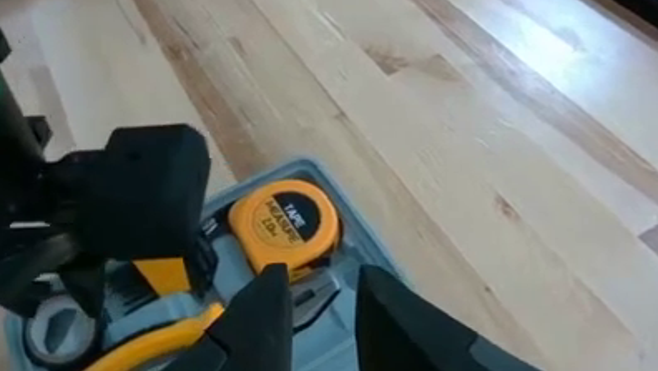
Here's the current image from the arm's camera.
Operator: What depth would a depth sensor at the camera report for the spot at pixel (647, 348)?
Robot: The spot at pixel (647, 348) lies at roughly 0.286 m from the camera.
Operator: The spot at pixel (170, 230) further away than the spot at pixel (560, 80)? (Y/N)
Robot: N
Operator: What's the depth of the spot at pixel (346, 203) in this frame?
Robot: The camera sees the spot at pixel (346, 203) at a depth of 0.347 m.
Operator: Could you estimate how far the spot at pixel (623, 160) is from the camera?
Robot: The spot at pixel (623, 160) is at a depth of 0.359 m.
